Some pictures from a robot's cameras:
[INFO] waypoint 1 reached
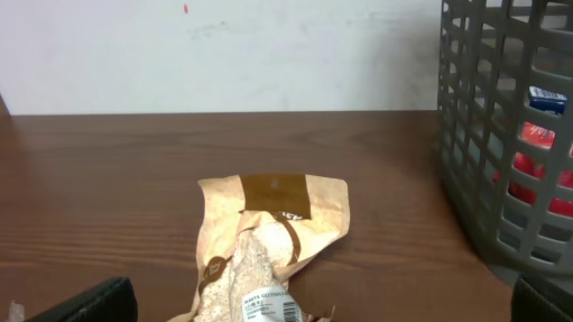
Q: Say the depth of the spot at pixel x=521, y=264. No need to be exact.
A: Roughly 27 cm
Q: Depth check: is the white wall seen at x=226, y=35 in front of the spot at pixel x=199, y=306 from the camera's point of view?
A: No
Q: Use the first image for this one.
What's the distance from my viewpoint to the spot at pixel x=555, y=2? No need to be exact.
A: Roughly 18 cm
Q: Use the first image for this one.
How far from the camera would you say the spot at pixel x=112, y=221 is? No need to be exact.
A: Roughly 40 cm
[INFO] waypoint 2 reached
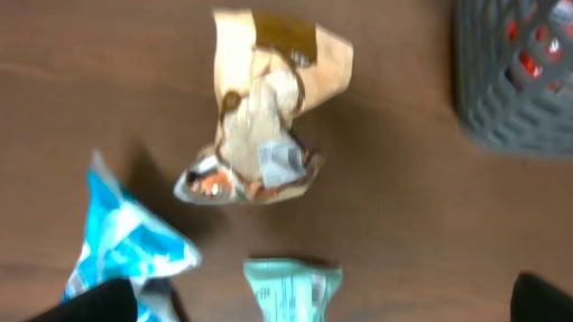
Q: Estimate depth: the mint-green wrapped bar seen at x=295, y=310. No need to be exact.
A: Roughly 29 cm
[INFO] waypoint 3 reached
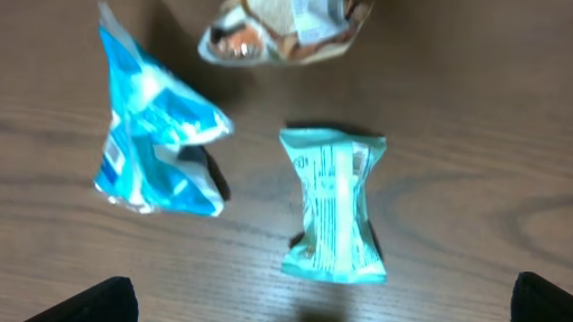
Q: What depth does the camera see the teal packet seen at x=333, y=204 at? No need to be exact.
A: Roughly 27 cm
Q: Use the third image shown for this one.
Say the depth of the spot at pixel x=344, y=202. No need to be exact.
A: Roughly 27 cm
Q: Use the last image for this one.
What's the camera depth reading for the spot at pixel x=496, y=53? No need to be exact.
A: Roughly 29 cm
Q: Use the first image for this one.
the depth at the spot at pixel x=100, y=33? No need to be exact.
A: Roughly 59 cm
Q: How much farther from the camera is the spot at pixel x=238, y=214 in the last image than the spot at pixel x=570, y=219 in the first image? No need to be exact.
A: 10 cm
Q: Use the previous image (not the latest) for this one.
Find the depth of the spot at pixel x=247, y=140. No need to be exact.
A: Roughly 34 cm
